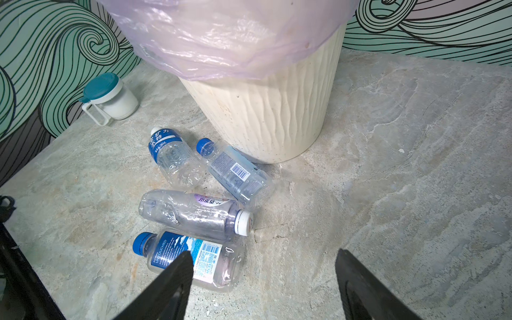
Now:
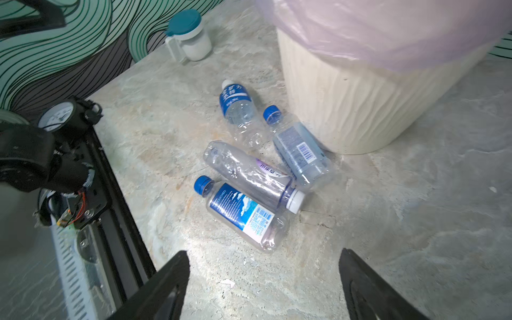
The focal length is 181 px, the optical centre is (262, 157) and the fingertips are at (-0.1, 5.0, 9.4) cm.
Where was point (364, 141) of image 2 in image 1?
[288, 145]
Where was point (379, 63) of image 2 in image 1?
[241, 75]
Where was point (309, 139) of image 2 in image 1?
[242, 158]
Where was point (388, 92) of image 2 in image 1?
[277, 97]
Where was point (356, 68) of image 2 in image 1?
[239, 84]
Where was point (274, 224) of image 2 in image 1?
[224, 255]
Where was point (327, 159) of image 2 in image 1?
[261, 171]
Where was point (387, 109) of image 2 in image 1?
[286, 111]
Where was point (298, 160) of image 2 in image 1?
[234, 182]
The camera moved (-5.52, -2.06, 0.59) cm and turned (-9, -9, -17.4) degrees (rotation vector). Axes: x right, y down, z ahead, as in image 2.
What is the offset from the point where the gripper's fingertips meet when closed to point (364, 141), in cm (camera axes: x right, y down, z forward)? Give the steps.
In image 1: (288, 145)
Lens distortion: small
Corrected for the turn = (288, 145) rotated by (9, 9, 17.4) degrees = (325, 129)
Parallax in x = 325 - 364 = -39 px
Pixels from centre = 325 - 262 = 63 px
Depth = (focal length * move right - pixels from centre * move ahead) / parallax = (181 * (-5.52) - 63 * 0.59) / (-39) = (-999.12 - 37.17) / (-39) = -1036.29 / (-39) = 26.6 cm
Right of the camera: about 14.8 cm
Down from the camera: about -2.1 cm
From the fingertips = (right, down, depth) - fingertips = (14.8, -2.1, 26.6) - (-0.1, 5.0, 9.4) = (14.9, -7.1, 17.2) cm
Between the fingers? no
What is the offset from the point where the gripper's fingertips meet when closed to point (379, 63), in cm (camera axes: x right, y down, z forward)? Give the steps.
In image 1: (241, 75)
Lens distortion: small
Corrected for the turn = (241, 75) rotated by (9, 9, 17.4) degrees = (301, 39)
Parallax in x = 301 - 379 = -78 px
Pixels from centre = 301 - 262 = 39 px
Depth = (focal length * move right - pixels from centre * move ahead) / parallax = (181 * (-5.52) - 39 * 0.59) / (-78) = (-999.12 - 23.01) / (-78) = -1022.13 / (-78) = 13.1 cm
Right of the camera: about 8.4 cm
Down from the camera: about -6.4 cm
From the fingertips = (right, down, depth) - fingertips = (8.4, -6.4, 13.1) - (-0.1, 5.0, 9.4) = (8.5, -11.4, 3.7) cm
Between the fingers? no
